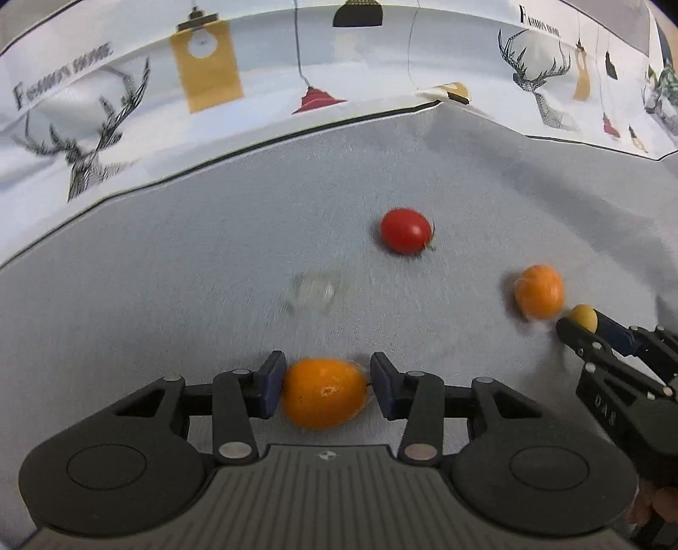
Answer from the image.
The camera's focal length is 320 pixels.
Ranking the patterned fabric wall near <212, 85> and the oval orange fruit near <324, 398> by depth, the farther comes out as the patterned fabric wall.
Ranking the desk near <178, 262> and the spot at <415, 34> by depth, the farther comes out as the spot at <415, 34>.
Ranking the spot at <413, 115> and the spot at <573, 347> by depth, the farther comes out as the spot at <413, 115>.
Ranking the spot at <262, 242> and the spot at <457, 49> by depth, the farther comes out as the spot at <457, 49>.
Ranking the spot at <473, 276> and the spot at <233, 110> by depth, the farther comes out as the spot at <233, 110>.
